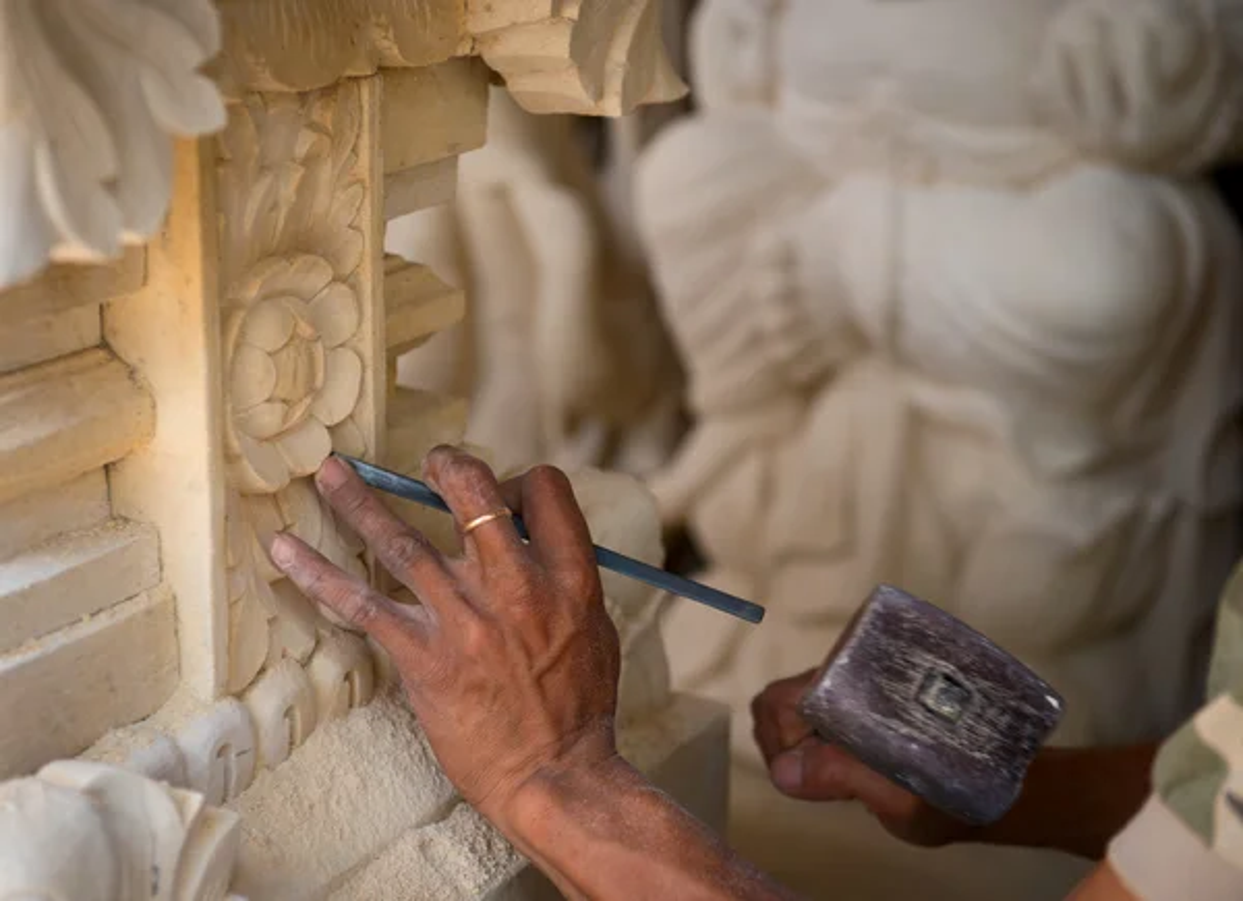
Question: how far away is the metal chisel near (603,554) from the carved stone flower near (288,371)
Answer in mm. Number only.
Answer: 165

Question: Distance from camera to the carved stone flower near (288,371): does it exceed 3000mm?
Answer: no

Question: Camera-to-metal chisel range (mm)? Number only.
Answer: 1157

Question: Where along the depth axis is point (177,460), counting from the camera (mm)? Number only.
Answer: 1085

